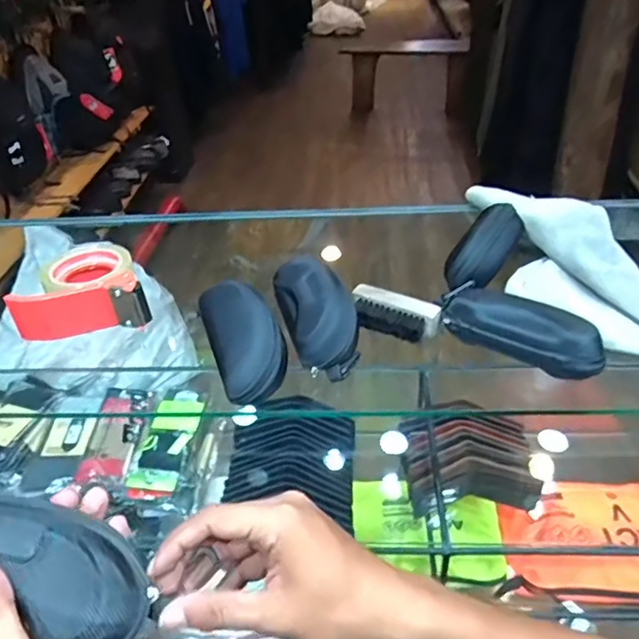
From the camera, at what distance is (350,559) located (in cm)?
31.7

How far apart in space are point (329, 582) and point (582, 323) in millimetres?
358

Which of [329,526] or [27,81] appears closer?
[329,526]

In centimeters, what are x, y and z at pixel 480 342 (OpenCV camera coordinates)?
(16.3, 2.3, 56.3)

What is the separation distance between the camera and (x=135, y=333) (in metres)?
1.94

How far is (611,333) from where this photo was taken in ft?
2.02

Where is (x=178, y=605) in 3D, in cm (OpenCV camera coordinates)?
(-7.8, 15.7, 30.6)

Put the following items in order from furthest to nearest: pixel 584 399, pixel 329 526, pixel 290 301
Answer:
pixel 584 399
pixel 290 301
pixel 329 526

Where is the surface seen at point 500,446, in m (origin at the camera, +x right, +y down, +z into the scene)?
(0.303, 0.213, 0.930)

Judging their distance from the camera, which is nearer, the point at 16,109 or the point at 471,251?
the point at 471,251

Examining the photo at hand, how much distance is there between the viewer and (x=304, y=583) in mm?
306

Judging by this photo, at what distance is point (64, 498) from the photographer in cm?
34.7

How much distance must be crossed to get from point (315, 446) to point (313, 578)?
639mm

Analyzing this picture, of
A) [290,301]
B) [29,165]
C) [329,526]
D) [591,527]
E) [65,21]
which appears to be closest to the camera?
[329,526]

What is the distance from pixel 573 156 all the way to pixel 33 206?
7.644 ft

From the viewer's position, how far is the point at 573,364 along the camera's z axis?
0.50 metres

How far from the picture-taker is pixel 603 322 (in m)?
0.61

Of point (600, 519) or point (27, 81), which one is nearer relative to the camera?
point (600, 519)

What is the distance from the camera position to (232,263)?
107.87 inches

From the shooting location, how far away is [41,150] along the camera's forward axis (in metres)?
2.14

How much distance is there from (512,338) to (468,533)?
24.31 inches

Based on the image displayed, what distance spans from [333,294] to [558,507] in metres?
0.74

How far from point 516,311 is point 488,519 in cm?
63.1
